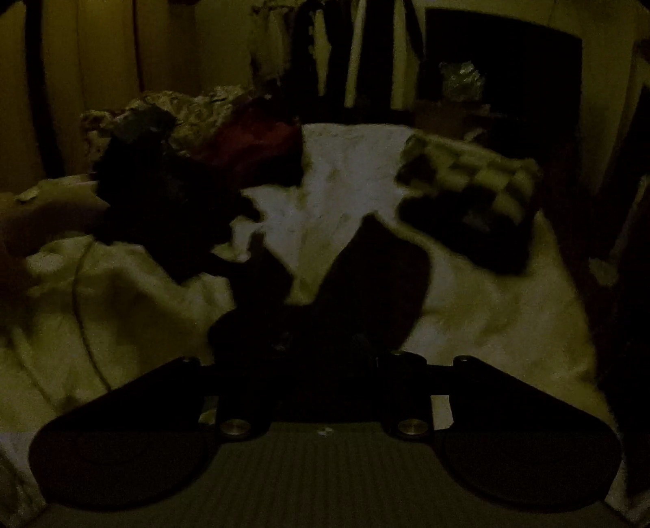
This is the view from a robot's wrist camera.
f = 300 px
Any idea how far the dark garment at (365, 276) is from the pale bed sheet at (487, 317)? Reply in plain English.
=> Roughly 7 inches in a straight line.
How far does the camera sit from the dark garment at (365, 276)? Reply in plain English.
=> It's roughly 16 inches from the lens.
So which is further, the pale bed sheet at (487, 317) or point (448, 168)? Reply in plain English.
=> My answer is point (448, 168).
In this picture, how far from the camera is point (187, 43)? Reply in plain English.
=> I'd estimate 80 inches.
Which is nearer in depth, point (156, 70) or point (510, 302)? Reply in plain English.
=> Closer: point (510, 302)
